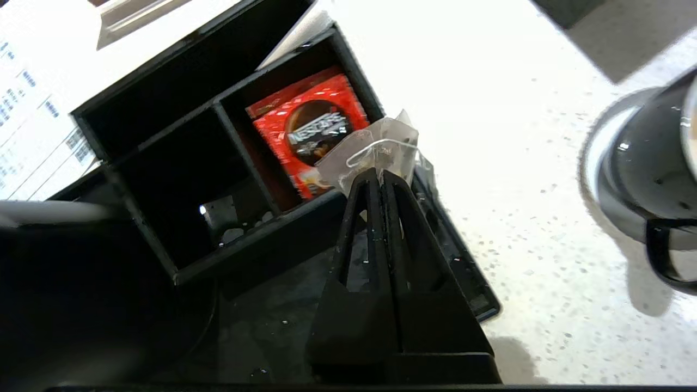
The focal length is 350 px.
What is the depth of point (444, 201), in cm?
26.0
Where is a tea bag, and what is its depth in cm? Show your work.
Pixel: (375, 152)
Opposite edges: (327, 184), (417, 140)
Size in the image = sqrt((417 - 327)^2 + (184 - 140)^2) = 100 px
True size ≈ 4.3 cm
Depth = focal length * true size / size in the image = 350 * 4.3 / 100 = 15.1 cm
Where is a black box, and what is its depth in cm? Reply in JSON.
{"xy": [164, 163], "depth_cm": 23.1}
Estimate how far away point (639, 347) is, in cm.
23.2
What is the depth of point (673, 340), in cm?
22.8
